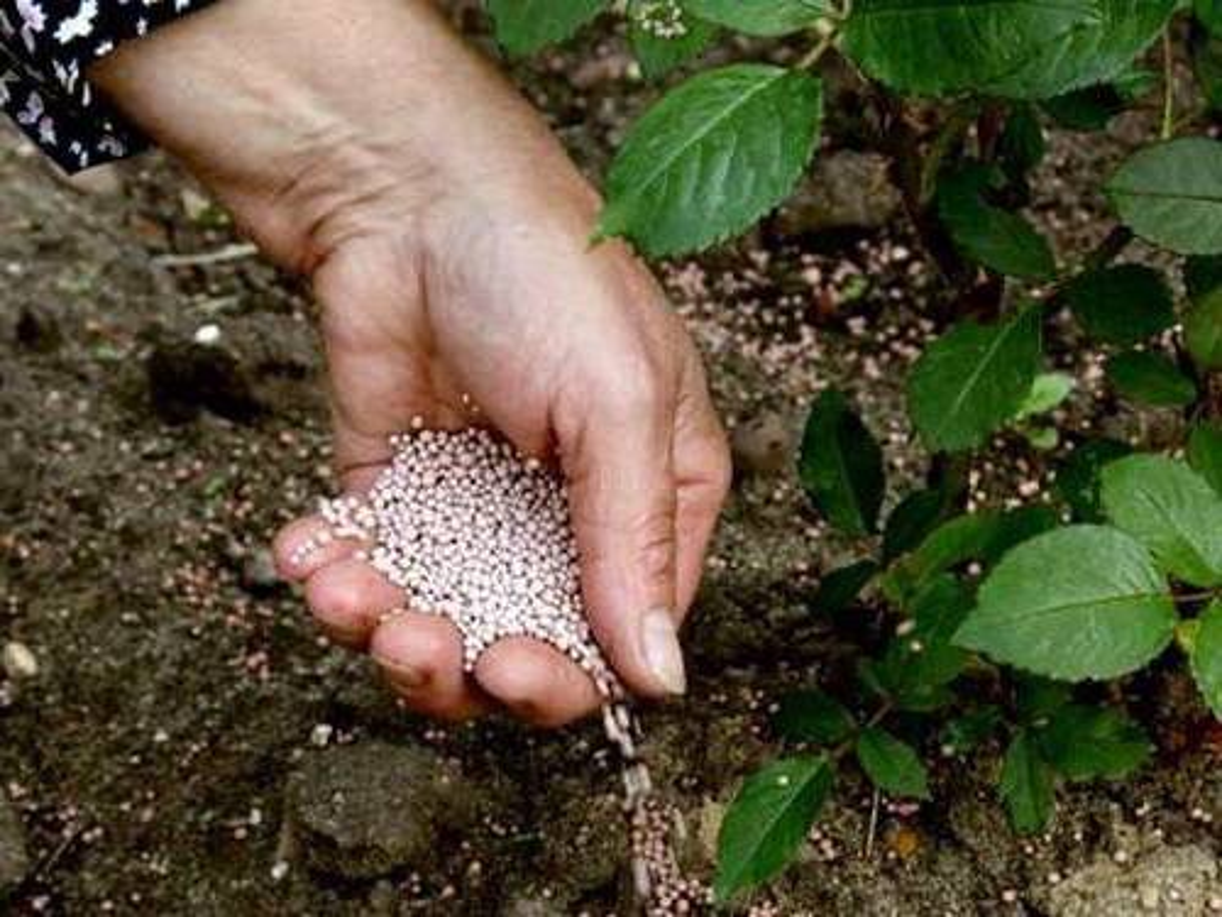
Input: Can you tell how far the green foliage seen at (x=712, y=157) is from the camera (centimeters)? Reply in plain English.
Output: The depth of the green foliage seen at (x=712, y=157) is 52.4 cm.
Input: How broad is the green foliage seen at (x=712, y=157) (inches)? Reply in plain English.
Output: The green foliage seen at (x=712, y=157) measures 1.1 in across.
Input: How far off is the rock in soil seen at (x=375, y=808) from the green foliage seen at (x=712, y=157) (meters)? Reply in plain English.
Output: The green foliage seen at (x=712, y=157) and the rock in soil seen at (x=375, y=808) sit about 0.245 m from each other.
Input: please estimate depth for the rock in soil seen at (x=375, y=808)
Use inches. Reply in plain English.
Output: The rock in soil seen at (x=375, y=808) appears at a camera distance of 28.0 in.
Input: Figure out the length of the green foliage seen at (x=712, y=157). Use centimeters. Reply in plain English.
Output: Measured end to end, the green foliage seen at (x=712, y=157) is approximately 4.8 cm.
